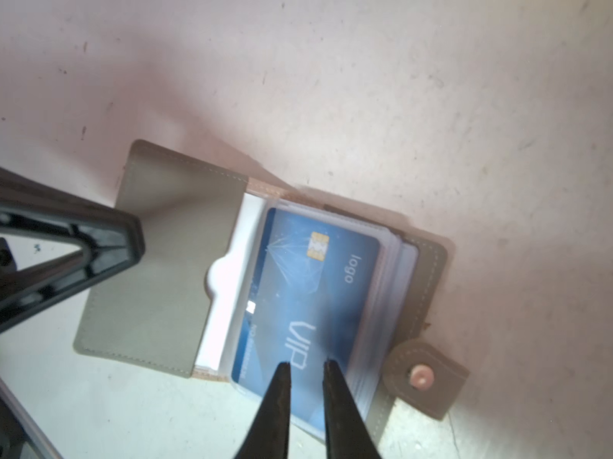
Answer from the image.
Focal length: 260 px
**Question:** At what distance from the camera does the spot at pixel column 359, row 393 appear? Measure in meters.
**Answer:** approximately 0.116 m

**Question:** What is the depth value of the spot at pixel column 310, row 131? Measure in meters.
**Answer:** approximately 0.130 m

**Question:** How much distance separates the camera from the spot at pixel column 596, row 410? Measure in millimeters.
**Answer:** approximately 91 mm

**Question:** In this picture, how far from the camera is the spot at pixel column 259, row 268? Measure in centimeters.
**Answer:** approximately 12.6 cm

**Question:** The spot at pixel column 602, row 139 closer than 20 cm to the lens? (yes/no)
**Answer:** yes

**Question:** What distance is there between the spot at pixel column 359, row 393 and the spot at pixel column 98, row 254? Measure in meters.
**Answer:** approximately 0.116 m

